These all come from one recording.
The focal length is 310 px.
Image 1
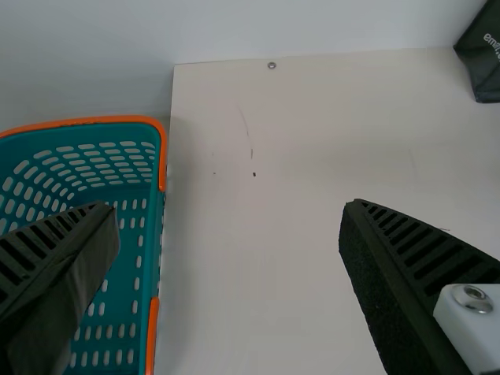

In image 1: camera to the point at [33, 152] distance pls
0.467 m

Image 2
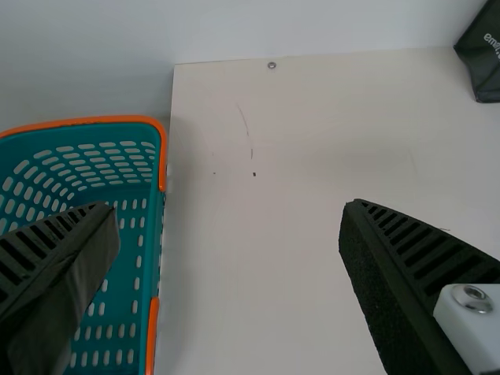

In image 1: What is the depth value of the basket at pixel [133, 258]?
0.542 m

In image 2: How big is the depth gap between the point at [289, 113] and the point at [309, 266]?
0.093 m

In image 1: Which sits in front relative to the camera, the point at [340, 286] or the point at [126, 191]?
the point at [340, 286]

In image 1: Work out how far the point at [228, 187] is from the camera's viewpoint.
0.439 m

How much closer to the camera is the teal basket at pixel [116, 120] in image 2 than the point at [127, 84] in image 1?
0.131 m

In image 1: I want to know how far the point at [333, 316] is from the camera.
0.365 m

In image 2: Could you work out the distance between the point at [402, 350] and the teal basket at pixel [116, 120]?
0.450 m

